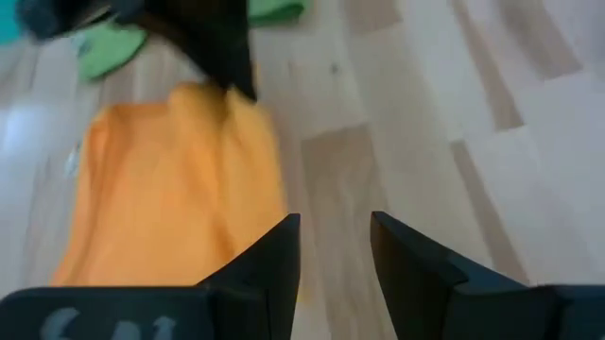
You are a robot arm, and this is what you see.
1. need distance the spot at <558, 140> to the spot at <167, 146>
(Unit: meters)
0.248
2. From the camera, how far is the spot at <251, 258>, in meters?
0.070
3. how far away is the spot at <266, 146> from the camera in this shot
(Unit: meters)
0.190
